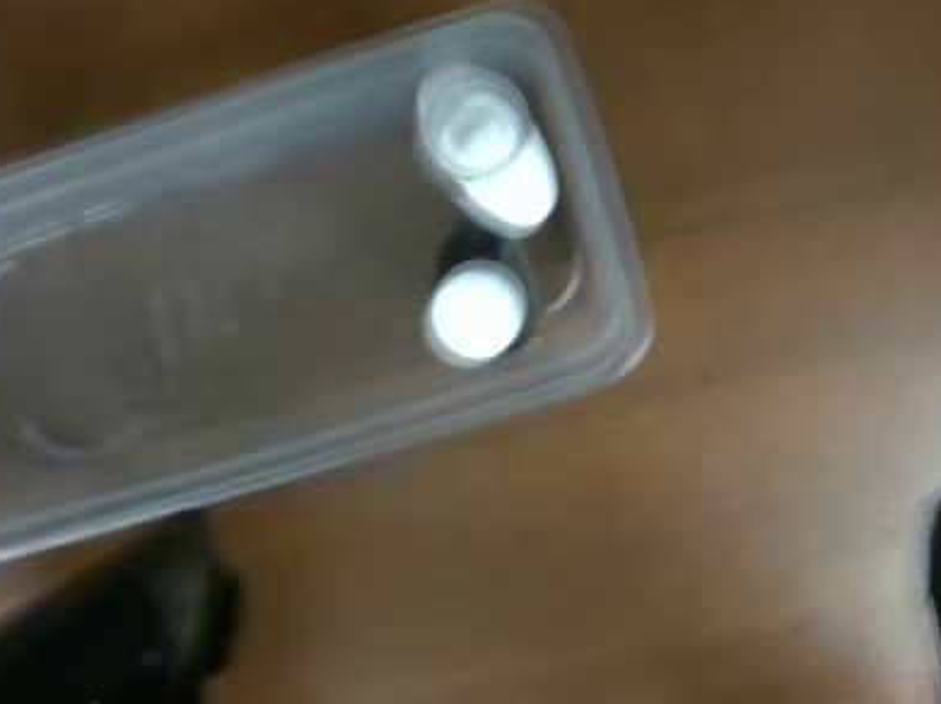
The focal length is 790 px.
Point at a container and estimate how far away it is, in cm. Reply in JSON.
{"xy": [100, 341], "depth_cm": 37.7}
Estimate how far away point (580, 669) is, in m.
0.39
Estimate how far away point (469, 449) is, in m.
0.38
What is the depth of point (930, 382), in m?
0.36
